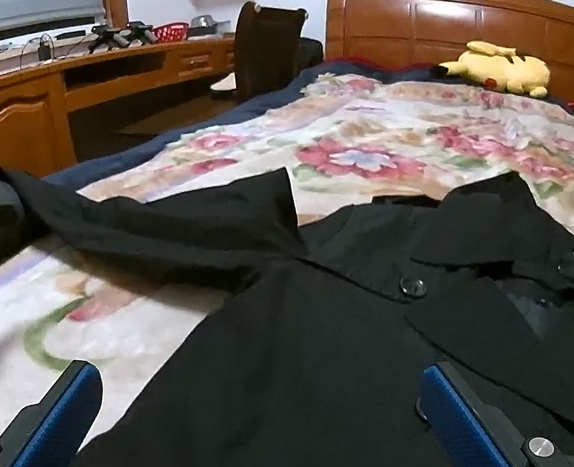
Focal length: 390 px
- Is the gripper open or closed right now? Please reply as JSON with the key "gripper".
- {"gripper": "open"}
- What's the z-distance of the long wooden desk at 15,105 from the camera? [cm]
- 88.6 centimeters
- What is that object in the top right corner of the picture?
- It is a soft, yellow item that looks like a plush toy.
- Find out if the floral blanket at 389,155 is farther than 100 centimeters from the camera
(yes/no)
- no
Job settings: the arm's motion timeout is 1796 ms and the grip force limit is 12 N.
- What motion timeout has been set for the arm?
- 1796 ms
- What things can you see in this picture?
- I can see a black garment with buttons, a floral bed cover, a yellow plush-looking item, wooden furniture and two gripper fingers.
